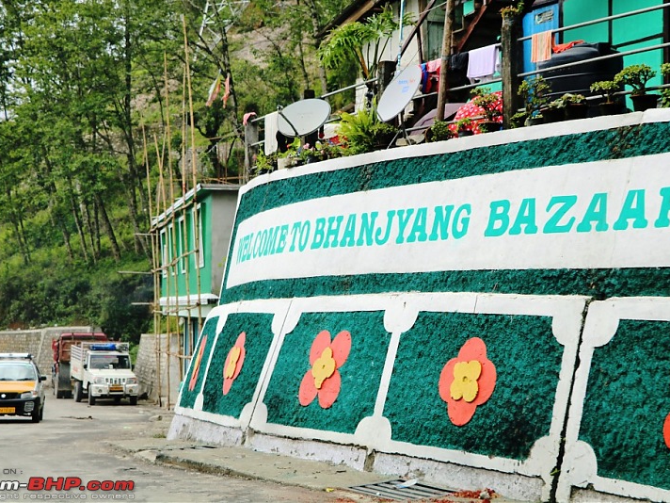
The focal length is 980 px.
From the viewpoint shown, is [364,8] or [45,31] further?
[45,31]

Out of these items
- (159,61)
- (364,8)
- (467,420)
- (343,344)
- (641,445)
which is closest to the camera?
(641,445)

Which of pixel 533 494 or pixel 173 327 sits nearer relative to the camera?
pixel 533 494

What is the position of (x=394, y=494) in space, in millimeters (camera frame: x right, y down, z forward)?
(582, 2370, 9524)

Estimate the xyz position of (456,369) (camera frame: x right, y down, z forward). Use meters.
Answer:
(1.28, 1.24, 10.24)

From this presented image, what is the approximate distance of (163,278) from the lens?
120 ft

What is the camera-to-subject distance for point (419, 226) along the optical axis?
448 inches

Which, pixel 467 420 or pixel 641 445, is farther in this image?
pixel 467 420

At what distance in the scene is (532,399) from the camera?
30.4 feet

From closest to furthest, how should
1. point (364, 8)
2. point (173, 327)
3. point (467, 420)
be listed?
point (467, 420), point (364, 8), point (173, 327)

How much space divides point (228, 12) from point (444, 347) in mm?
36509

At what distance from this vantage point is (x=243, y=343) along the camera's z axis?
14452 millimetres

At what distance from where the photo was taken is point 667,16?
48.2ft

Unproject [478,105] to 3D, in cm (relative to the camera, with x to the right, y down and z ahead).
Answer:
(178, -180, 1212)

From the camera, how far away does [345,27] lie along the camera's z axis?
21.3 m

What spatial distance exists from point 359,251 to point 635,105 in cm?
394

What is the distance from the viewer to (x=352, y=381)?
38.4 ft

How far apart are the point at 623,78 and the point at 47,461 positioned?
32.2 ft

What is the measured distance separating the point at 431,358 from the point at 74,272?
156 feet

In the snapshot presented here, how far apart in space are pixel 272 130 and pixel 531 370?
905 cm

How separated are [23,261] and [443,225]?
53.8 metres

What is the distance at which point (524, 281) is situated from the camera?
9.88m

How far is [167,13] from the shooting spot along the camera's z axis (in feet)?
149
